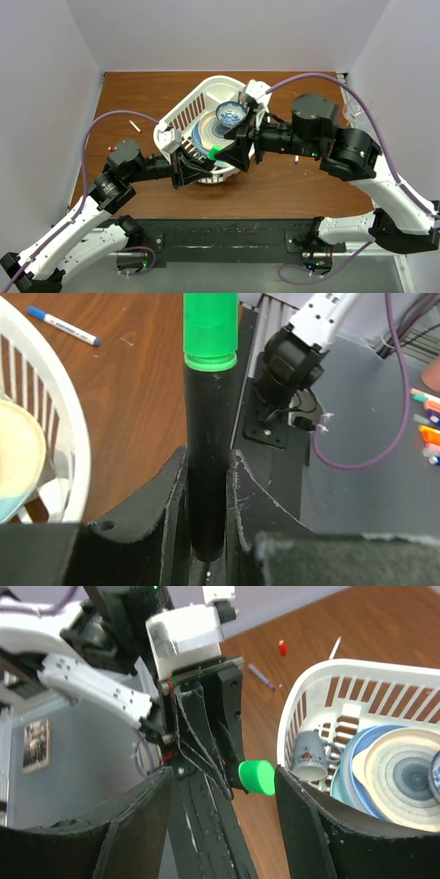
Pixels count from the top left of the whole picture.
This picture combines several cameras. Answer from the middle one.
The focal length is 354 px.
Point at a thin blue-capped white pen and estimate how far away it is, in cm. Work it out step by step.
Pixel: (64, 325)
Endpoints: (28, 309), (100, 344)
Size in the image = √((100 - 28)² + (344 - 309)²) = 80 px
Actual size ≈ 12.5 cm
Distance from the camera = focal length × actual size / size in the image = 354 × 12.5 / 80 = 55.3 cm
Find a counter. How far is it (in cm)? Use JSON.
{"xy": [143, 312], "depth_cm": 64.6}
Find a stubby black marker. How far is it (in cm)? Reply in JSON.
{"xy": [207, 437], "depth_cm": 11.0}
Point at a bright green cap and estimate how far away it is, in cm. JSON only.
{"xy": [210, 298], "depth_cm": 9.4}
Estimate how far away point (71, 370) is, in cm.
51.7
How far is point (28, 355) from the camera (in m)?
0.348
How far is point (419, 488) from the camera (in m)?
0.596
